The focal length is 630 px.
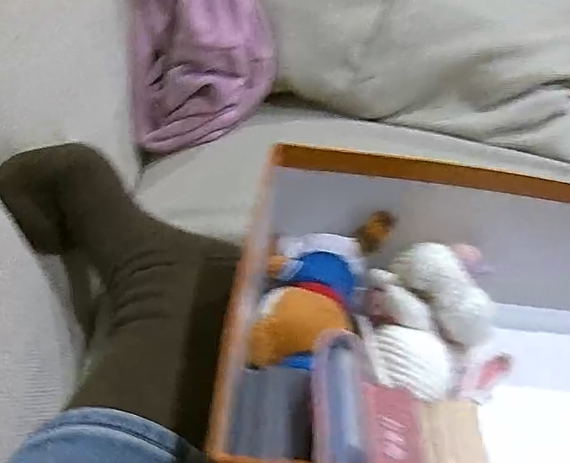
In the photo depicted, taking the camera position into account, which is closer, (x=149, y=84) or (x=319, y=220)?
(x=319, y=220)

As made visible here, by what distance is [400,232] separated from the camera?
0.41 meters

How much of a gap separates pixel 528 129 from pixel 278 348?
15.27 inches

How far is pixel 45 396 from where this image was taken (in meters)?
0.39

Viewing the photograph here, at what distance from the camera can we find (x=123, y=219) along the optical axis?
0.42 meters

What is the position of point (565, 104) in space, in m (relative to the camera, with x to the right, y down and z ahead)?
(0.280, -0.140, 0.599)

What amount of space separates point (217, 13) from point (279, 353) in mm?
350

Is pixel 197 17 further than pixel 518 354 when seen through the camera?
Yes

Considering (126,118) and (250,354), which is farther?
(126,118)

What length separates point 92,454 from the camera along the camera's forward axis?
10.38 inches

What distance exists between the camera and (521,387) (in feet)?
1.28

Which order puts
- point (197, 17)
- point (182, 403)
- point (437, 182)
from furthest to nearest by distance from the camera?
point (197, 17)
point (437, 182)
point (182, 403)

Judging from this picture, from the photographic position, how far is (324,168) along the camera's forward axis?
39.2 centimetres

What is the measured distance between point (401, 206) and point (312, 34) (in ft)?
0.87

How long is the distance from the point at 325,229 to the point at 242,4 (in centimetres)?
27.0

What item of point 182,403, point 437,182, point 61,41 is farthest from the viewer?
point 61,41

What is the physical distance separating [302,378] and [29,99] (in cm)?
29.2

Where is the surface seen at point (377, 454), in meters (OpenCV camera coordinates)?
(0.036, 0.092, 0.248)

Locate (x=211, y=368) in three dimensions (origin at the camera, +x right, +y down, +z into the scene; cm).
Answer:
(-4.4, 7.8, 36.3)

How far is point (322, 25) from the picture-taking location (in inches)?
23.43

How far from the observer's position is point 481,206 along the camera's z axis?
398 millimetres

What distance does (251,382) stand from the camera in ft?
0.97

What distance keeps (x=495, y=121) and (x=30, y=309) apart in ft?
1.47
